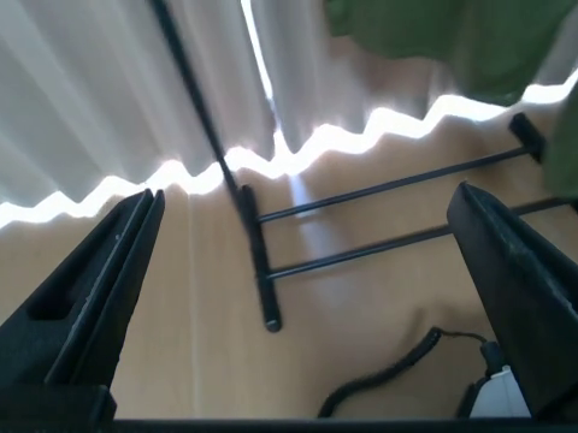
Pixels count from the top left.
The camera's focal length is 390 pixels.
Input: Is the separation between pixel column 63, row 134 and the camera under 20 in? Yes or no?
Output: No
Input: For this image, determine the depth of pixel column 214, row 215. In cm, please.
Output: It's 105.2 cm away.
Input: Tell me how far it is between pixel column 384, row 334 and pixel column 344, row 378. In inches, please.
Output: I get 4.8 in.
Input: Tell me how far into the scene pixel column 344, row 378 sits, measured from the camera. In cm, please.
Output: Pixel column 344, row 378 sits about 78.6 cm away.
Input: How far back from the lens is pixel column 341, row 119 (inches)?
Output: Estimated at 41.6 in.
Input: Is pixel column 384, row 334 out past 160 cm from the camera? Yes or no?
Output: No
